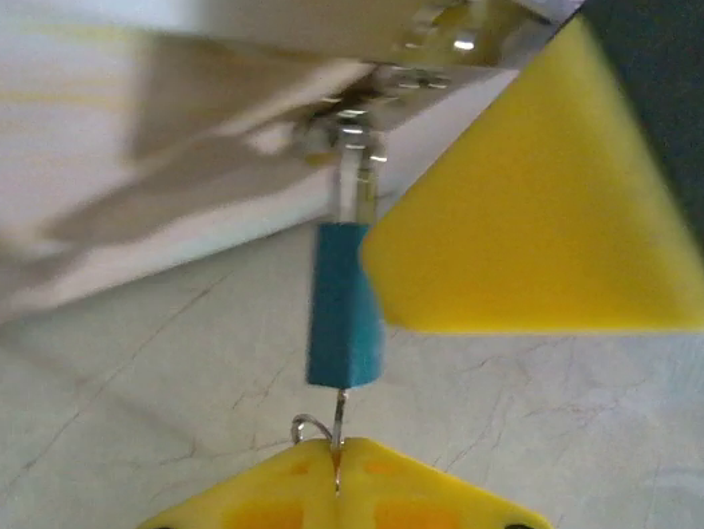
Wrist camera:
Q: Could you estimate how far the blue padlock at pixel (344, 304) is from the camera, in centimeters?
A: approximately 8.5 centimeters
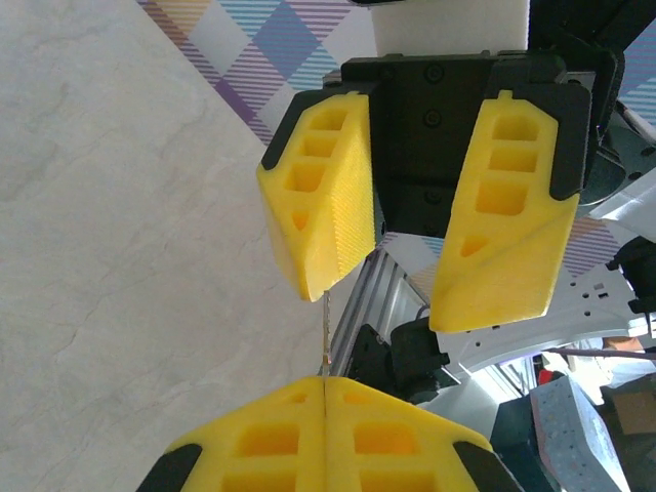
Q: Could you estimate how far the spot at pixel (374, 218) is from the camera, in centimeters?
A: approximately 14.6 centimeters
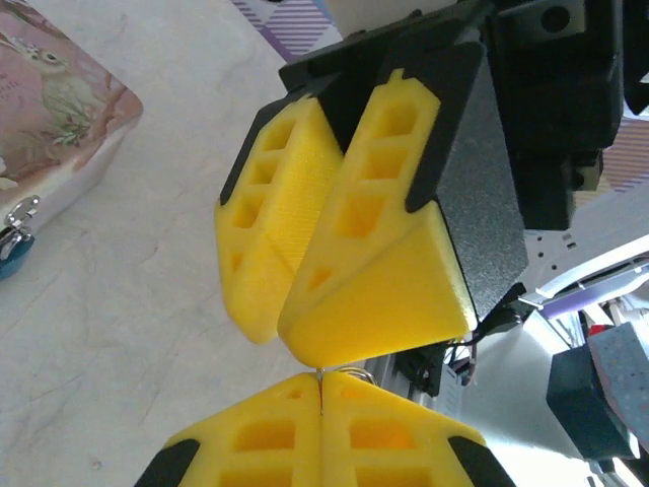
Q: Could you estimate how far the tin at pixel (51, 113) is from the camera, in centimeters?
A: approximately 23.2 centimeters
